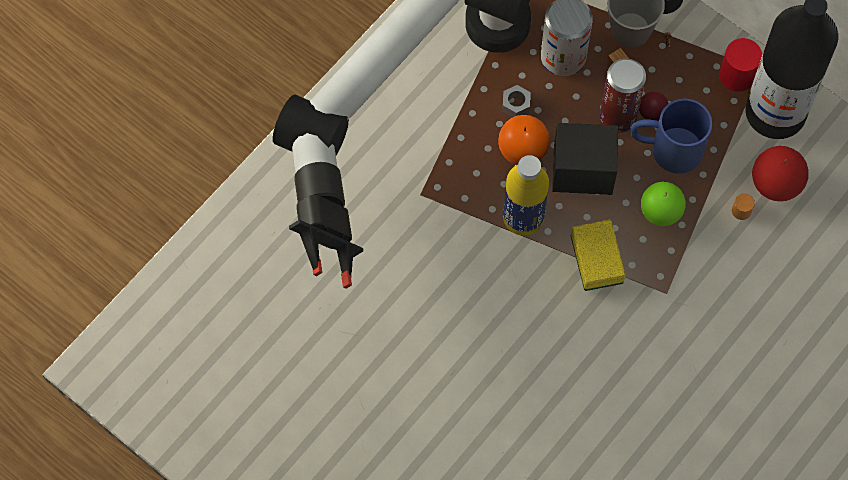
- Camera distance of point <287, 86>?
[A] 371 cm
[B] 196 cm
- A
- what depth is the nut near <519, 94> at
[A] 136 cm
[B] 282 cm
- B
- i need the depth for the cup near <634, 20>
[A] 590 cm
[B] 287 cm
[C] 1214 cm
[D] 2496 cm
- B
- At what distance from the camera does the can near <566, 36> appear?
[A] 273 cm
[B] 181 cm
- A
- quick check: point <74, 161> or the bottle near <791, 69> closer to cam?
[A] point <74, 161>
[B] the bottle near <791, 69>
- B
